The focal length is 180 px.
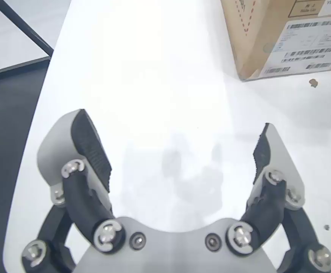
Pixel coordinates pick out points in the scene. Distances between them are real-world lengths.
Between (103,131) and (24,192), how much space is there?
0.436 ft

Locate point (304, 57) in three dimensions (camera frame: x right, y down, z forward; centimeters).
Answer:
(16.4, -9.2, 19.2)

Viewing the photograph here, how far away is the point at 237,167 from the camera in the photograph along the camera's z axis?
8.45 inches

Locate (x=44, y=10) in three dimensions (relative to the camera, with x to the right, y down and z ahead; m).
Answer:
(-0.989, -1.013, 1.342)

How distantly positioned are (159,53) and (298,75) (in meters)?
0.21

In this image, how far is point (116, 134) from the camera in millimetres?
256

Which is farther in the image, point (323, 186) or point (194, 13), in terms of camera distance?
point (194, 13)

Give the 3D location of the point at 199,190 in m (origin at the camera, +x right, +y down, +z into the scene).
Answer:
(0.039, 0.063, 0.216)

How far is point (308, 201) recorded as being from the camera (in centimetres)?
19.1

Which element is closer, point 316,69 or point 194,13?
point 316,69

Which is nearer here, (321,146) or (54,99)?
(321,146)

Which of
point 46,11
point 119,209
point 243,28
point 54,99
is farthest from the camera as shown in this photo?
point 46,11

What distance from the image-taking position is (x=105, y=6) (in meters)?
0.34

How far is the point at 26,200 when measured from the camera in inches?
9.88

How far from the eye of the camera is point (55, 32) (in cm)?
124.8

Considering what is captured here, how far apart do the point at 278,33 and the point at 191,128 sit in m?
0.14

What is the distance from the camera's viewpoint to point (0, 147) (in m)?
0.55

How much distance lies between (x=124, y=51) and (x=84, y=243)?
0.28 meters

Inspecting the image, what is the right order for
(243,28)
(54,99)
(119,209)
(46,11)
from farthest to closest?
(46,11) > (54,99) > (119,209) > (243,28)

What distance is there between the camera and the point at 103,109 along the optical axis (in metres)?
0.27

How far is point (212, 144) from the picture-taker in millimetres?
228

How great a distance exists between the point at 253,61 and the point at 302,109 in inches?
3.57

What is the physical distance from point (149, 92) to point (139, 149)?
0.09 meters
